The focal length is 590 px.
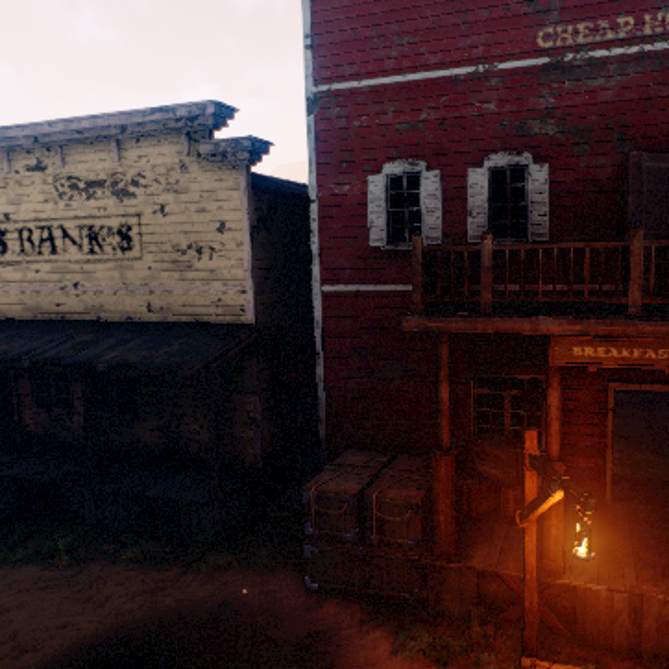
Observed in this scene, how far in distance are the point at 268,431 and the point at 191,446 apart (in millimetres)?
1949

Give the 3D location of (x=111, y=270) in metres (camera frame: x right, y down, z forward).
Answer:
(-5.21, -1.53, 14.51)

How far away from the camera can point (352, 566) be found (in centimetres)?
998

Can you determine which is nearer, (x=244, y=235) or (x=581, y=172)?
(x=581, y=172)

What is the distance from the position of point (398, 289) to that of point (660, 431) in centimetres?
827

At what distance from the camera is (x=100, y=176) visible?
14.3 m

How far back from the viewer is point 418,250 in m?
8.29

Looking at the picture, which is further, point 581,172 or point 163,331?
point 163,331

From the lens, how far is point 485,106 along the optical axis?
10.6 metres

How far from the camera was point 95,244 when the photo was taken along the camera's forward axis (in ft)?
47.9

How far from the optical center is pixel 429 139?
1111 cm

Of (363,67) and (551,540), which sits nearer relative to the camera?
(551,540)

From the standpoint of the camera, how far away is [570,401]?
422 inches

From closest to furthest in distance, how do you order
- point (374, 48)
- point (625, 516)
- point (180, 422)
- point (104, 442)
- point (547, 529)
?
point (547, 529), point (625, 516), point (374, 48), point (180, 422), point (104, 442)

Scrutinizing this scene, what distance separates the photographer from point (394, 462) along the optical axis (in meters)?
11.1

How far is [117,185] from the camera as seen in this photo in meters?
14.1

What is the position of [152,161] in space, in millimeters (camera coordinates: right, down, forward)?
(-4017, -3886, 13604)

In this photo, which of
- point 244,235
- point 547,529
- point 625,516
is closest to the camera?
point 547,529

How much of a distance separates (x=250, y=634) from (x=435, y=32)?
10.8 meters

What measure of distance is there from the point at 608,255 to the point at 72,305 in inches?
487

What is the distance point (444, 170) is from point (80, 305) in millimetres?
9490

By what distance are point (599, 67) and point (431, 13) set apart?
3.23m

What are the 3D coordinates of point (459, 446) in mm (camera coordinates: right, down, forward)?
(2539, 2236, 11728)
